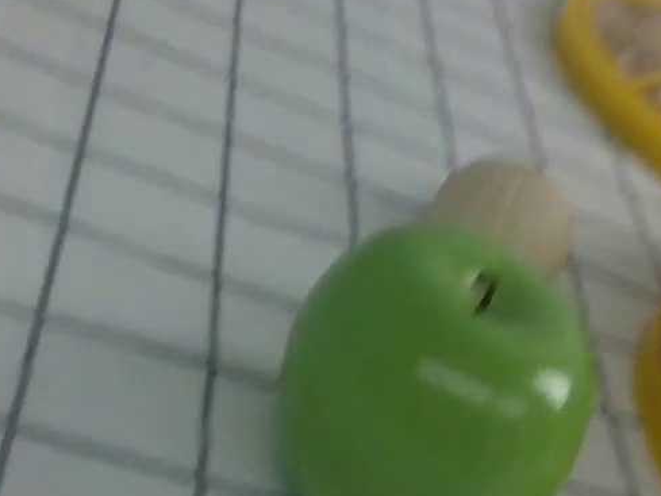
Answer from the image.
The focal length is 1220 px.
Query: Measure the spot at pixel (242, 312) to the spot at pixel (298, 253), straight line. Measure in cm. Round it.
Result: Straight line: 4 centimetres.
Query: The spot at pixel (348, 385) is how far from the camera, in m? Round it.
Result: 0.29 metres, roughly.
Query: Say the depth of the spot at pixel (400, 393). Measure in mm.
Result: About 281 millimetres from the camera.
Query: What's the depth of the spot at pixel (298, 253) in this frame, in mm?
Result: That's 402 millimetres.
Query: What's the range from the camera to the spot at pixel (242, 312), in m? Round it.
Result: About 0.37 metres.
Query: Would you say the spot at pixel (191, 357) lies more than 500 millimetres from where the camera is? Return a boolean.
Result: False
